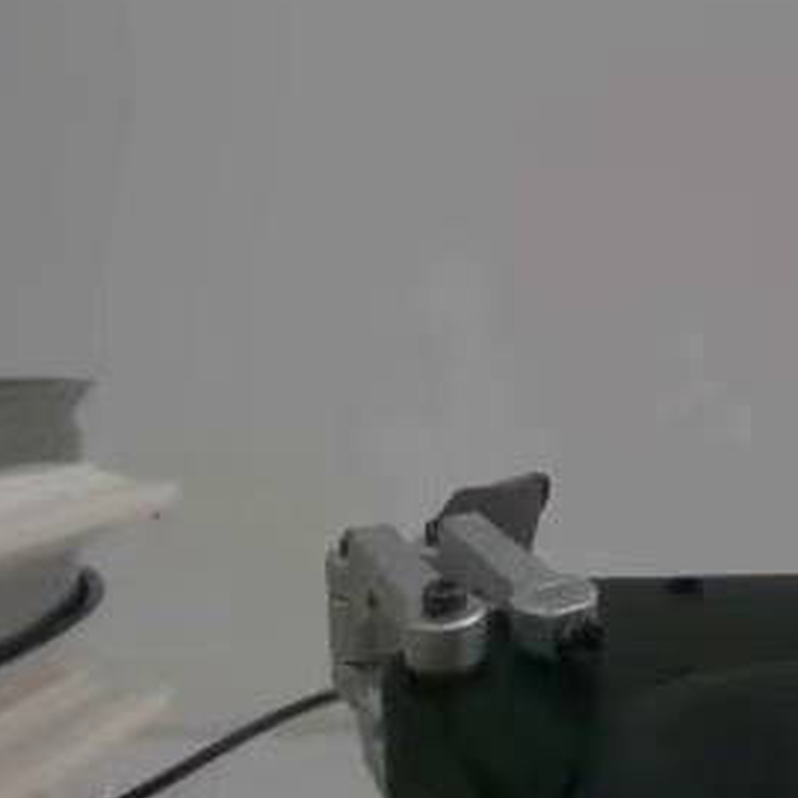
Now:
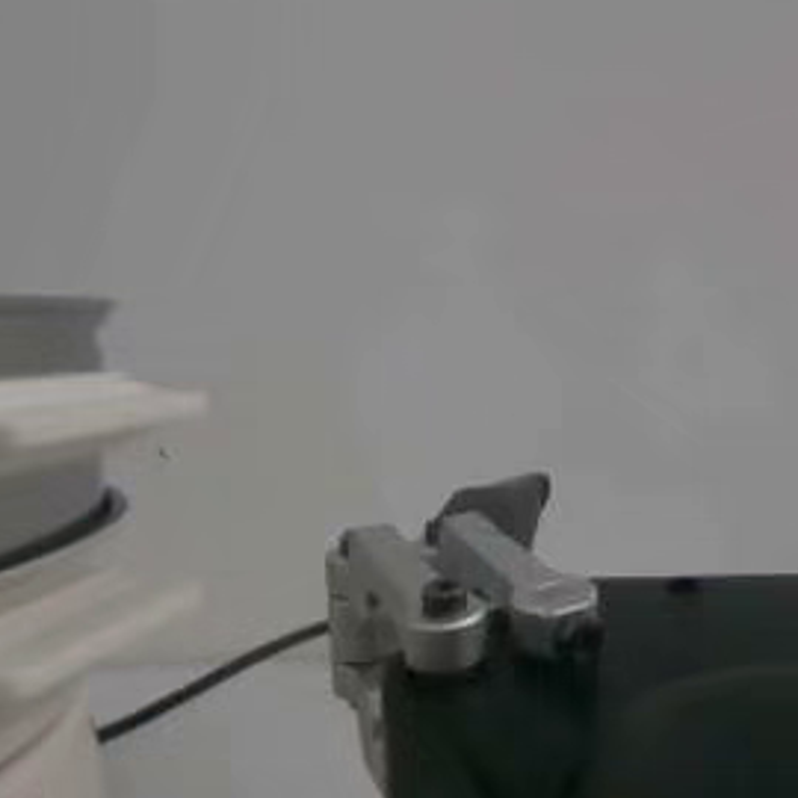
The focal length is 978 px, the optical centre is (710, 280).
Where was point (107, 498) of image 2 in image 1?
[83, 583]
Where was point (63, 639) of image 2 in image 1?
[20, 762]
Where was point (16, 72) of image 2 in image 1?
[16, 130]
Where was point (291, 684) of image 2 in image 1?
[293, 752]
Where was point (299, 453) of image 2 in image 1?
[300, 515]
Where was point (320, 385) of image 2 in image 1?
[321, 445]
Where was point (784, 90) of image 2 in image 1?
[793, 139]
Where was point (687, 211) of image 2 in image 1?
[694, 263]
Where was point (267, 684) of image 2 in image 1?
[265, 756]
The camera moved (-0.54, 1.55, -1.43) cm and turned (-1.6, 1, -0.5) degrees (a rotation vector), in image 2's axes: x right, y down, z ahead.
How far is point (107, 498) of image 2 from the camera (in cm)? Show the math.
In image 1: (83, 583)
Lens distortion: too large to triangulate
Depth by eye ~ 32.2 cm
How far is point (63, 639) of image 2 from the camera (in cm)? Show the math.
In image 1: (20, 762)
Lens distortion: too large to triangulate
Depth by eye ~ 24.0 cm
